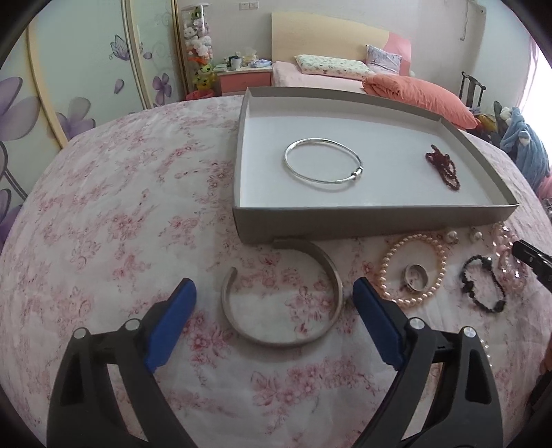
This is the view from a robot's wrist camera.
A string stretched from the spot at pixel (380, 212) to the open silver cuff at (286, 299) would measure 0.074 metres.
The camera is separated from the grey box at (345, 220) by 0.118 metres.
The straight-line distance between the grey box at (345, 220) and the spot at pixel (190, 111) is 0.280 metres.
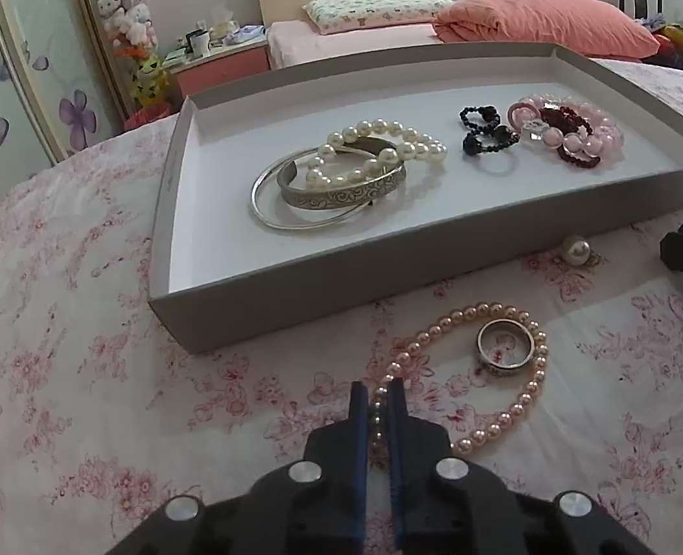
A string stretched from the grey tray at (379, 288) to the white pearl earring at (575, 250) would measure 0.086 metres.
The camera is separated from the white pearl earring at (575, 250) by 0.147 metres.
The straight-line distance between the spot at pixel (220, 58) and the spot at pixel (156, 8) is 0.570 metres.
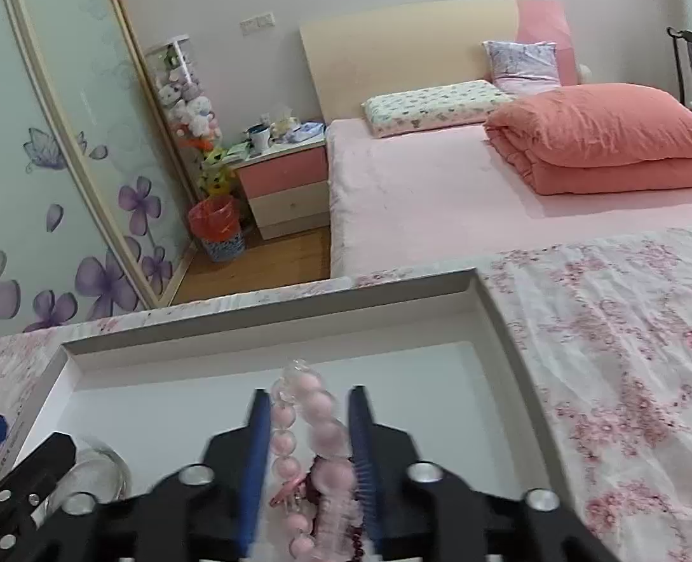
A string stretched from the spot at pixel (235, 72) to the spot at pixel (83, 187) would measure 1.050 metres.
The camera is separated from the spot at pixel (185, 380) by 0.250 metres.
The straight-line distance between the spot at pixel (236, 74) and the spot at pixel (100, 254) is 1.197 metres.
